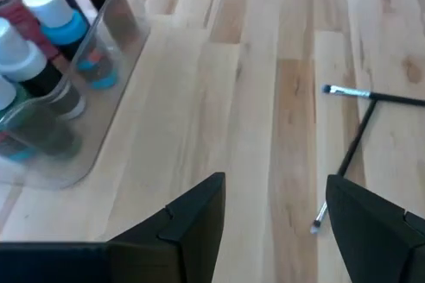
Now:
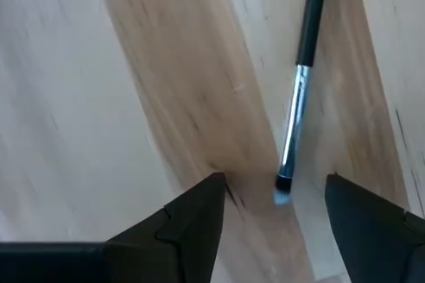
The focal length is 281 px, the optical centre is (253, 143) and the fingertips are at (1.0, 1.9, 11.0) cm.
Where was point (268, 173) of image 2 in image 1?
[311, 218]
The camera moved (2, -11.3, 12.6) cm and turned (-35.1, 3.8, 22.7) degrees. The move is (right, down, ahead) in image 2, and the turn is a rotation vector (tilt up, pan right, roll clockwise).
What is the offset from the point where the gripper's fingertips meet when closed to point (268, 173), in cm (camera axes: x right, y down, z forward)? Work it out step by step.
In image 1: (311, 218)
Lens distortion: small
With the camera's turn undone = (311, 218) rotated by (35.1, -3.8, -22.7) degrees = (284, 18)
Disparity in y = 18 − 173 = -155 px
Pixels from centre = 18 − 143 = -125 px
Depth = (focal length × move down − pixels from centre × move ahead) / disparity = (281 × (-11.3) − (-125) × 12.6) / (-155) = (-3175.3 − (-1575)) / (-155) = -1600.3 / (-155) = 10.3 cm
Right of the camera = (x − centre x) × depth / focal length = (268 − 253) × 10.3 / 281 = 0.5 cm
Down from the camera = (y − centre y) × depth / focal length = (173 − 143) × 10.3 / 281 = 1.1 cm
Offset = (right, down, depth) − fingertips = (0.5, 1.1, 10.3) − (1.0, 1.9, 11.0) = (-0.5, -0.8, -0.7) cm
Is that point where the fingertips would close? yes
